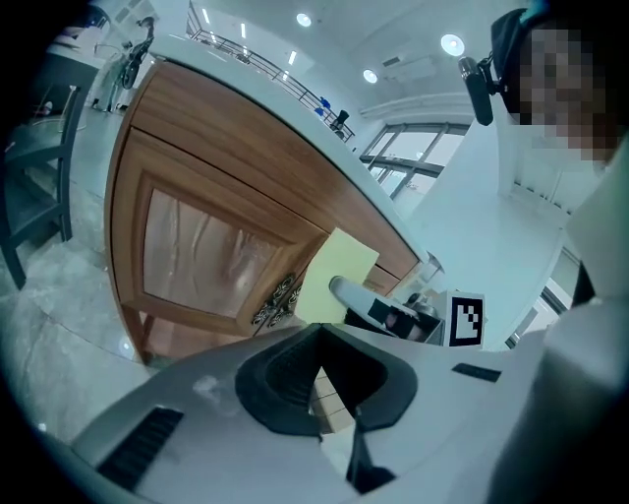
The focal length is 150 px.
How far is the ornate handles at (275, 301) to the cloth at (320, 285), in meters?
0.096 meters
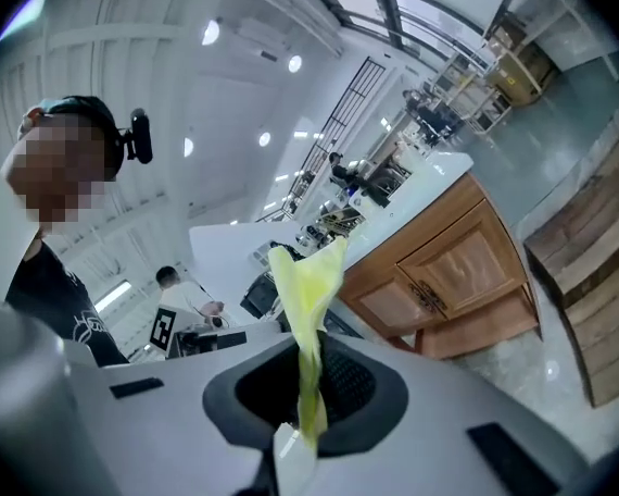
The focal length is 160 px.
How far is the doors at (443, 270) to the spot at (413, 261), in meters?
0.090 meters
